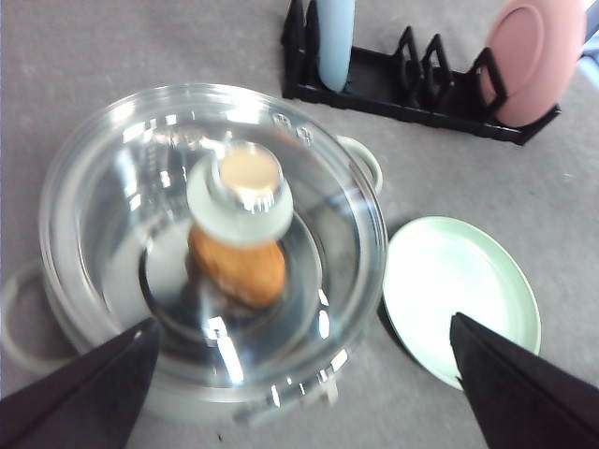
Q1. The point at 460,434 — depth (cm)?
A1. 43.8 cm

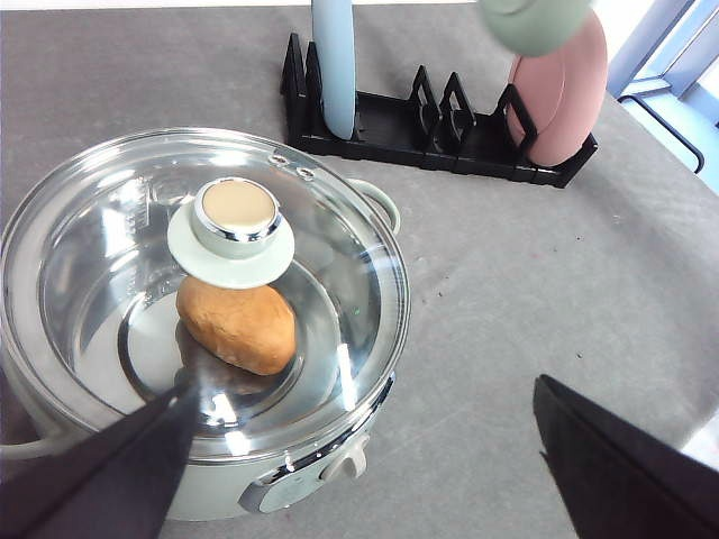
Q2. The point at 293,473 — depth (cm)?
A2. 28.1 cm

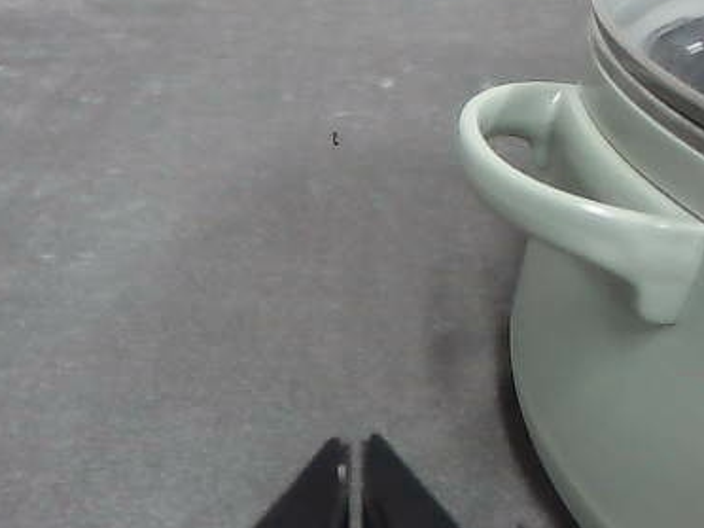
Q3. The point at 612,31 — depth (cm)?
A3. 20.2 cm

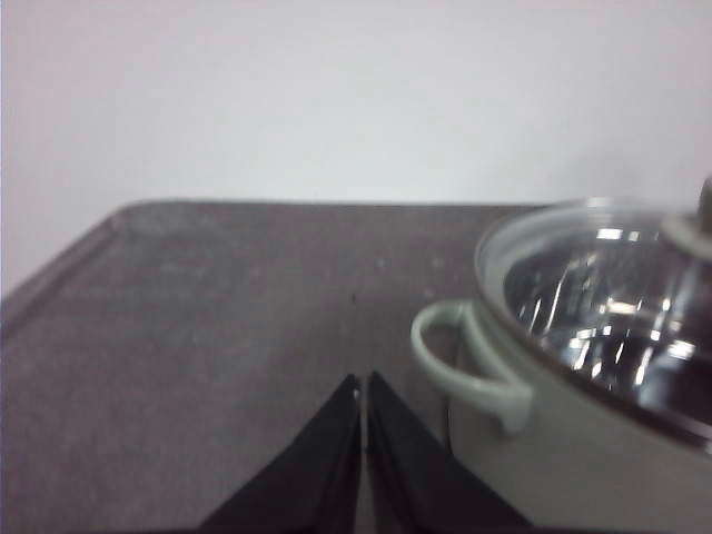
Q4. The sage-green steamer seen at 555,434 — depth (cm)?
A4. 20.1 cm

